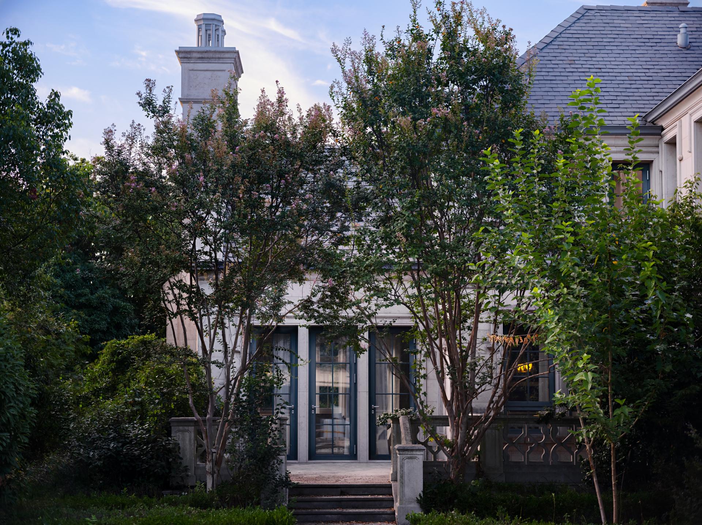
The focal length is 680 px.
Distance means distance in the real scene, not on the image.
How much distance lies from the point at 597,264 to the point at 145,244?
20.7 ft

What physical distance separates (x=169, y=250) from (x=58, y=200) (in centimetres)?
179

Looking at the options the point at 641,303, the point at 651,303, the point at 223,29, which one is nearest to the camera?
the point at 651,303

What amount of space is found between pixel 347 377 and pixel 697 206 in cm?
806

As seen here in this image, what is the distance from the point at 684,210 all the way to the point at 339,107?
17.2 feet

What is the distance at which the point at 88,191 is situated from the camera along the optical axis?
9047 mm

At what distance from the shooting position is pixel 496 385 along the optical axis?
33.8ft

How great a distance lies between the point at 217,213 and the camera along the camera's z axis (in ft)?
32.6

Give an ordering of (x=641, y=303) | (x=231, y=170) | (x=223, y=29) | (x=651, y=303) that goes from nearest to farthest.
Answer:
(x=651, y=303) < (x=641, y=303) < (x=231, y=170) < (x=223, y=29)

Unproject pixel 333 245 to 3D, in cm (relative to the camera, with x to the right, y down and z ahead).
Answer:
(-26, -26, 1058)

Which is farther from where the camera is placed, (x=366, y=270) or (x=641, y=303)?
(x=366, y=270)

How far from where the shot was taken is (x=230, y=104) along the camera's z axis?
34.2ft

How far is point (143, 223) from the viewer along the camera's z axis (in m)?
10.2

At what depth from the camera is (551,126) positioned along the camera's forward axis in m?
10.5

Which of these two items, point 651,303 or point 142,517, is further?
point 142,517

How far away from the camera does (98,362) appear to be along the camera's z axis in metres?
13.2

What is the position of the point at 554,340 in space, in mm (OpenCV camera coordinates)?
(2043, 782, 6863)

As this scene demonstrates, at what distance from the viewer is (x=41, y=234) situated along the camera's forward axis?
864 centimetres

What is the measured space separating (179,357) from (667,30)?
41.6ft

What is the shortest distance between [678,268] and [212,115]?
7.34 meters

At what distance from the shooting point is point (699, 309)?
832cm

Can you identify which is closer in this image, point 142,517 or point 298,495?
point 142,517

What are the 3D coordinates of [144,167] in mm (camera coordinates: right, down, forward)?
(-3101, -1431, 10250)
